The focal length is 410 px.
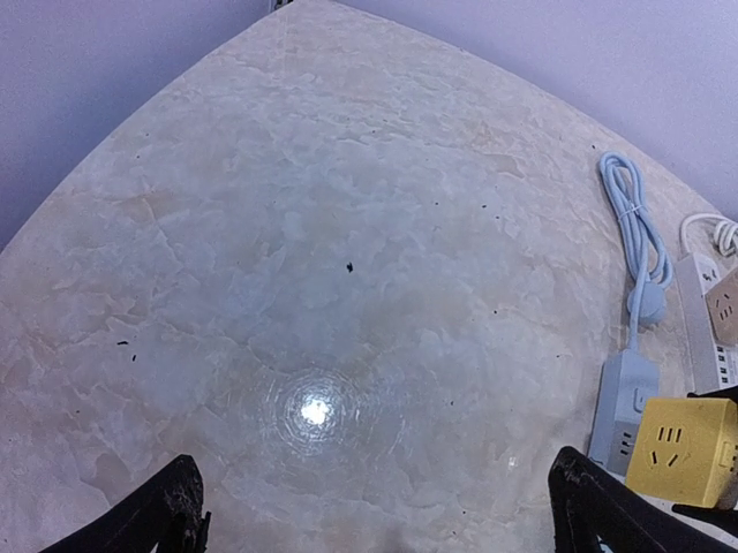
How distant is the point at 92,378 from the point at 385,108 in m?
0.335

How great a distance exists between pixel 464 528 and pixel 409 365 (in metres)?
0.111

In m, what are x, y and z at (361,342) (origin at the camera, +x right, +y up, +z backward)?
(-0.006, -0.042, -0.257)

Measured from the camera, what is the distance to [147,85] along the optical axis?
362mm

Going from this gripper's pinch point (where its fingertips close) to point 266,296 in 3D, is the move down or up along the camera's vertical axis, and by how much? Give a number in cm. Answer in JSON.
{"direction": "up", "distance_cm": 3.8}

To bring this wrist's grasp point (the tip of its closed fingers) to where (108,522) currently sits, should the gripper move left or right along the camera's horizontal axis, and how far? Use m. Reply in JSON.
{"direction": "left", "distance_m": 0.053}

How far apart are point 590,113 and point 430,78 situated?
0.802ft

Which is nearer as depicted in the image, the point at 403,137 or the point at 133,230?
the point at 133,230

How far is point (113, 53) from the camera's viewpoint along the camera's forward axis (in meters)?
0.292

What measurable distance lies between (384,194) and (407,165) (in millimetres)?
42

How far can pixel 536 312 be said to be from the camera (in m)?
0.295

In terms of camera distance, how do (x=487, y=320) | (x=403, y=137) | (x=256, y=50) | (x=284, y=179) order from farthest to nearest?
(x=256, y=50) → (x=403, y=137) → (x=284, y=179) → (x=487, y=320)

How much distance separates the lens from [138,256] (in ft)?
0.826

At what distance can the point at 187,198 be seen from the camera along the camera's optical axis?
0.281 m

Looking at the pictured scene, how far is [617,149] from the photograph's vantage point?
17.37 inches

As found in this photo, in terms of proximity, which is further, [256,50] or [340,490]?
[256,50]

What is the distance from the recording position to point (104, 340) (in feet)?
0.722

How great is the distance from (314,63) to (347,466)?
378mm

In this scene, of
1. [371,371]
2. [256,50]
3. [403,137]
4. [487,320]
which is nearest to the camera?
[371,371]

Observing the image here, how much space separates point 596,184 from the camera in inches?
15.38

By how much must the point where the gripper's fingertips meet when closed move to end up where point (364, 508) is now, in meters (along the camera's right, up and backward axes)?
(-0.004, -0.082, -0.114)

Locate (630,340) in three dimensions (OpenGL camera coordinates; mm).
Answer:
(213, -52, -285)

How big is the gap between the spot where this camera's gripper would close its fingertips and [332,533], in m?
0.142

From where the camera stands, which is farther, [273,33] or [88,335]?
[273,33]

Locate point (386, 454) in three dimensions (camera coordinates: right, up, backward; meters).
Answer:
(0.010, -0.105, -0.226)

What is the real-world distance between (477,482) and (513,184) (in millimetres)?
259

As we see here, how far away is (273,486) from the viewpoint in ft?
0.671
